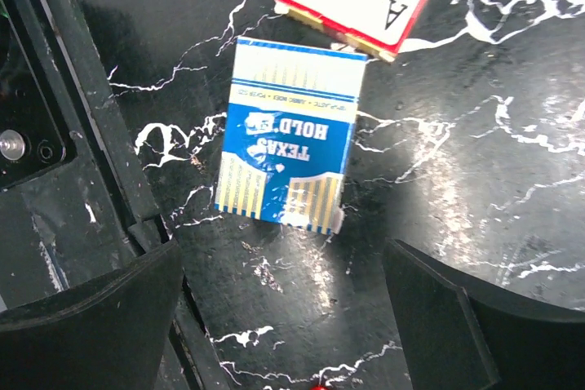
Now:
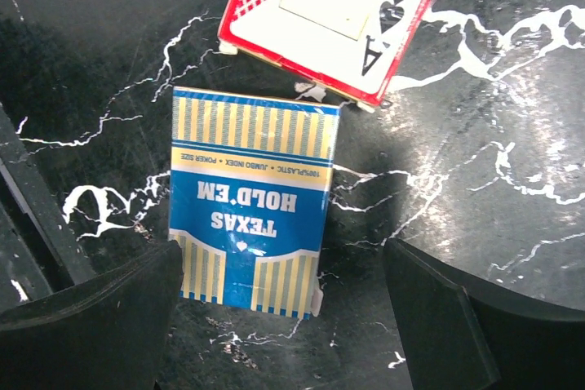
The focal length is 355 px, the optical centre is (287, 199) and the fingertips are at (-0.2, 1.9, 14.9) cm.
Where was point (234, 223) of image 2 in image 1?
[275, 148]
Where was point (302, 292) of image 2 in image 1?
[327, 210]
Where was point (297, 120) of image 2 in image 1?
[332, 63]
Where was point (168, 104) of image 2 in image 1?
[229, 55]
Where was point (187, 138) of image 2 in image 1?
[244, 77]
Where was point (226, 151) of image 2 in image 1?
[274, 88]
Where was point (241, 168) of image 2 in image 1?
[285, 102]
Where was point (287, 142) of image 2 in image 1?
[323, 81]
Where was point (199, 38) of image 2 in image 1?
[258, 6]
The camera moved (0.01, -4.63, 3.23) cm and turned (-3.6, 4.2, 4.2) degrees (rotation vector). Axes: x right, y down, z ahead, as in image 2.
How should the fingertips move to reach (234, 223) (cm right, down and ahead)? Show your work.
Same point in image 1: (275, 148)
Lens distortion: small
With the camera's turn undone = (275, 148) rotated by (3.6, -4.2, -4.2) degrees = (244, 127)
Disparity in y = 127 - 223 = -96 px
Pixels from centre = 127 - 199 = -72 px
Depth = (focal length · move down - pixels from centre · move ahead) / disparity = (355 · (-4.63) - (-72) · 3.23) / (-96) = (-1643.65 - (-232.56)) / (-96) = -1411.09 / (-96) = 14.7 cm
Right of the camera = (x - centre x) · depth / focal length = (234 - 287) · 14.7 / 355 = -2.2 cm
Down from the camera = (y - centre y) · depth / focal length = (223 - 199) · 14.7 / 355 = 1.0 cm
Offset = (right, down, depth) - fingertips = (-2.2, 1.0, 14.7) - (-0.2, 1.9, 14.9) = (-2.0, -0.9, -0.2) cm
Would the fingertips close on that exact spot? maybe
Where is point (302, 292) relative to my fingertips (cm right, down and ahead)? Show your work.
Same point in image 1: (327, 210)
Lens distortion: small
With the camera's turn undone = (327, 210) rotated by (3.6, -4.2, -4.2) degrees = (301, 186)
Disparity in y = 186 - 292 = -106 px
Pixels from centre = 186 - 199 = -13 px
Depth = (focal length · move down - pixels from centre · move ahead) / disparity = (355 · (-4.63) - (-13) · 3.23) / (-106) = (-1643.65 - (-41.99)) / (-106) = -1601.66 / (-106) = 15.1 cm
Right of the camera = (x - centre x) · depth / focal length = (302 - 287) · 15.1 / 355 = 0.6 cm
Down from the camera = (y - centre y) · depth / focal length = (292 - 199) · 15.1 / 355 = 4.0 cm
Offset = (right, down, depth) - fingertips = (0.6, 4.0, 15.1) - (-0.2, 1.9, 14.9) = (0.8, 2.1, 0.2) cm
Would the fingertips close on that exact spot? maybe
